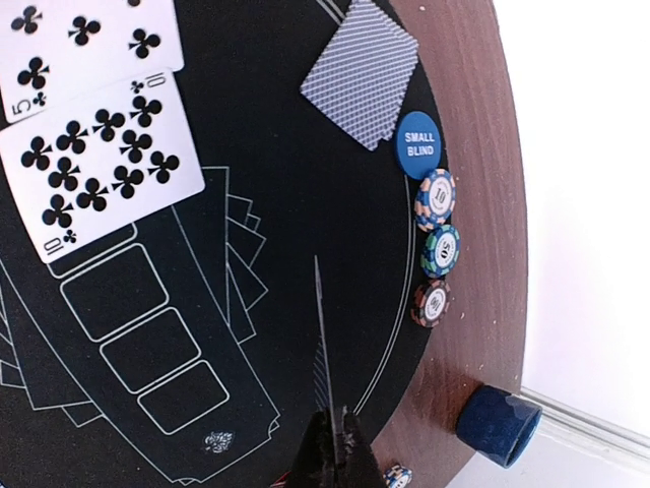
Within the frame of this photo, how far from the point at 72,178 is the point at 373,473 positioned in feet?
0.493

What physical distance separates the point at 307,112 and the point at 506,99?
25.1cm

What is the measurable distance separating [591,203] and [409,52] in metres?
0.290

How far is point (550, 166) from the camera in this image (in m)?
0.347

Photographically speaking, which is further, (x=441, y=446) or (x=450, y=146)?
(x=441, y=446)

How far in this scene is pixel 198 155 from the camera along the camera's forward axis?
149mm

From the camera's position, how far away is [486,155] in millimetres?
298

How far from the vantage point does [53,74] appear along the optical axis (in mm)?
101

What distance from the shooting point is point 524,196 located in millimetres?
366

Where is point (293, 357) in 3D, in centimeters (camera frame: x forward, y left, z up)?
(20.3, 2.3, -7.1)

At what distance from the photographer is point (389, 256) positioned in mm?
236

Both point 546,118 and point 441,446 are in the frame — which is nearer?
point 546,118

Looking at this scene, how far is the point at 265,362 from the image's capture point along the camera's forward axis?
0.191m

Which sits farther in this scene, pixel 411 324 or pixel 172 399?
pixel 411 324

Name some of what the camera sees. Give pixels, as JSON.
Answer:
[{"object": "edge-on card", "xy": [321, 325]}]

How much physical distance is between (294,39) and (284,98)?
0.116ft

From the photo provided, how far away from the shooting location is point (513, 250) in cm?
36.9

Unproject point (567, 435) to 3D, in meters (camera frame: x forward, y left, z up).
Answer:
(0.445, -0.423, -0.346)
